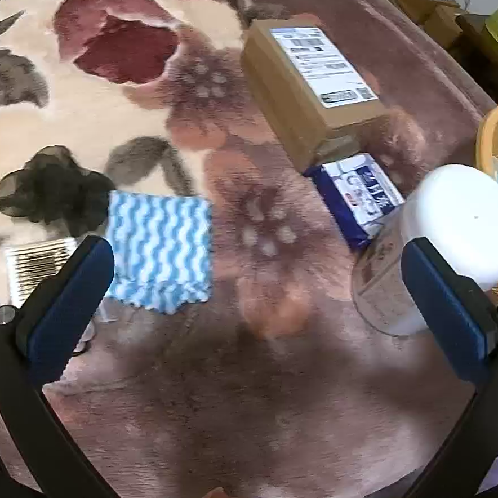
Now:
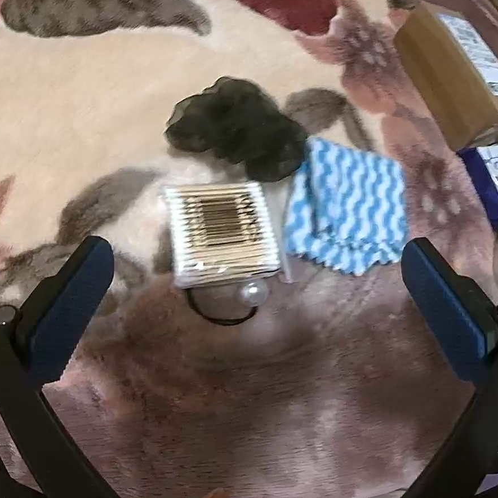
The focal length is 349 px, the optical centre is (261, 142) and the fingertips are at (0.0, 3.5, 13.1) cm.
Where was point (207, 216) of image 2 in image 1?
[32, 270]
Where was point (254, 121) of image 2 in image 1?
[53, 188]
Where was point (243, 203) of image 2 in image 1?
[60, 256]
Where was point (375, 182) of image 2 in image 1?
[175, 226]
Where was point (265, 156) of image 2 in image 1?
[70, 215]
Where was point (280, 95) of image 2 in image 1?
[102, 152]
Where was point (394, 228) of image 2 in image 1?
[196, 269]
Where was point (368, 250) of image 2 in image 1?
[173, 291]
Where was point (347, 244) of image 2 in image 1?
[151, 287]
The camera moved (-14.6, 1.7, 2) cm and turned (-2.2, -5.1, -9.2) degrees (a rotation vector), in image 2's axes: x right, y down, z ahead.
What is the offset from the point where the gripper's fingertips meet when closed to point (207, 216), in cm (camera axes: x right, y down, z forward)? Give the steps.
Match in image 1: (32, 270)
Lens distortion: too large to triangulate
Estimated depth ≈ 23.1 cm
Right of the camera ≈ -3.7 cm
Down from the camera ≈ 5.0 cm
Offset = (right, down, depth) - fingertips = (-3.7, 5.0, 23.1) - (0.0, 3.5, 13.1) = (-3.7, 1.5, 10.0) cm
Is that point where the fingertips would close? no
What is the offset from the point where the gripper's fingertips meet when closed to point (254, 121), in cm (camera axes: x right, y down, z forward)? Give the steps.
Match in image 1: (53, 188)
Lens distortion: too large to triangulate
Estimated depth ≈ 23.9 cm
Right of the camera = (x - centre x) * depth / focal length = (254 - 261) * 23.9 / 349 = -0.5 cm
Down from the camera = (y - centre y) * depth / focal length = (121 - 142) * 23.9 / 349 = -1.4 cm
Offset = (right, down, depth) - fingertips = (-0.5, -1.4, 23.9) - (0.0, 3.5, 13.1) = (-0.5, -4.9, 10.8) cm
Is that point where the fingertips would close? no
